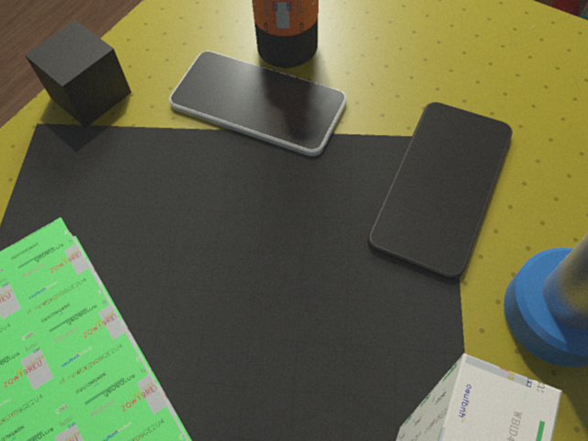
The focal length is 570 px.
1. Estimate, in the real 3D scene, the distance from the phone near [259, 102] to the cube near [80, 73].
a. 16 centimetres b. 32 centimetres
a
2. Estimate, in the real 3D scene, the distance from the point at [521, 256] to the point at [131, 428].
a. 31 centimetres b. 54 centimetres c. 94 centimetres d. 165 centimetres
a
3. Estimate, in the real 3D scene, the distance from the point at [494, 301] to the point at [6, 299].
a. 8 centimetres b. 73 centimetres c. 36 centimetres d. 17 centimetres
c
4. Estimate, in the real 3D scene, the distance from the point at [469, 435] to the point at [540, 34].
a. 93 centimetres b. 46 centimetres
b
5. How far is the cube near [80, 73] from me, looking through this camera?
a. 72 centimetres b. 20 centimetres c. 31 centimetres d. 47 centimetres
d
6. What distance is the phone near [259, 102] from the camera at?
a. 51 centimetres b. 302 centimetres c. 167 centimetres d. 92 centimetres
a
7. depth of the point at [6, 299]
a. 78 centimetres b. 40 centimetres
b
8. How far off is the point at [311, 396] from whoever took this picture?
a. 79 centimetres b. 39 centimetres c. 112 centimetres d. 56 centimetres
b
